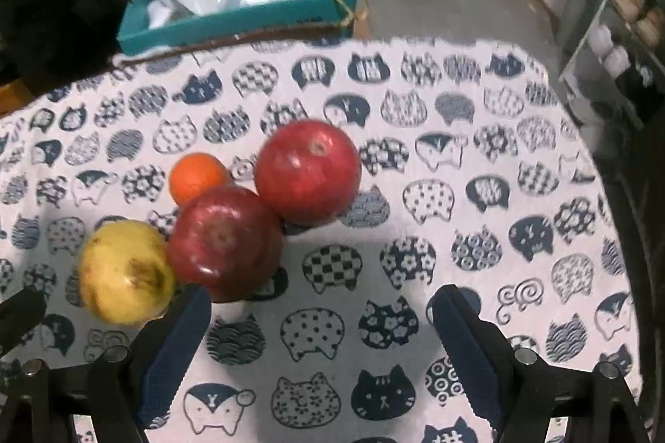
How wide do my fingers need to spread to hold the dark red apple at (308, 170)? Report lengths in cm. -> 6.6
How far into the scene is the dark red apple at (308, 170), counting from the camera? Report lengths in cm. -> 19.0
